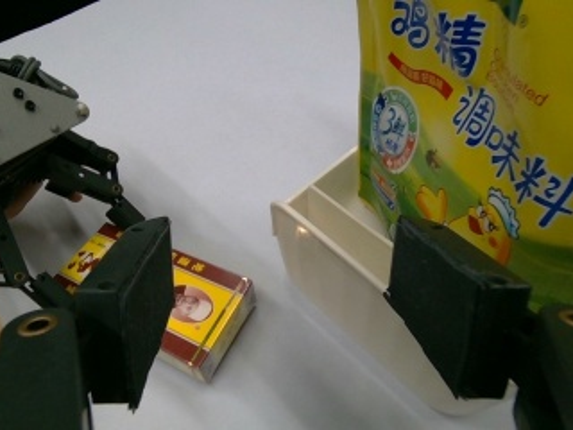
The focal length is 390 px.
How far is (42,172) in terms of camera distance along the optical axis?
223mm

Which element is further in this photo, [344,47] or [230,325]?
[344,47]

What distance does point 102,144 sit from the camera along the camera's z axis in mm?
358

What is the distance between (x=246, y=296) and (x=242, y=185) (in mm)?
115

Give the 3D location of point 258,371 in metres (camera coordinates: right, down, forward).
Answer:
(-0.016, 0.089, 0.221)

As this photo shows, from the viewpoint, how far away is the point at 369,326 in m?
0.19

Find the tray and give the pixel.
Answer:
(335,242)

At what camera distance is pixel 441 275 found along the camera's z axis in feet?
0.27

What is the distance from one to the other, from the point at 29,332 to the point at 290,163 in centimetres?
27.7

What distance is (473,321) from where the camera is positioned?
0.240 ft

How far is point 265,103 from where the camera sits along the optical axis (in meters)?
0.38

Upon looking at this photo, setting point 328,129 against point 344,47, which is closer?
point 328,129

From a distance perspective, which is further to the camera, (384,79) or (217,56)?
(217,56)

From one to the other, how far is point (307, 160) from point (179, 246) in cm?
12.6

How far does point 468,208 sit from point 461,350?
9.4cm

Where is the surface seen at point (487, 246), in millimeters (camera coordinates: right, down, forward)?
(74, 12, 152)

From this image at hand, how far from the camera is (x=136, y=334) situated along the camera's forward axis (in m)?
0.07

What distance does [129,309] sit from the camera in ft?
0.22
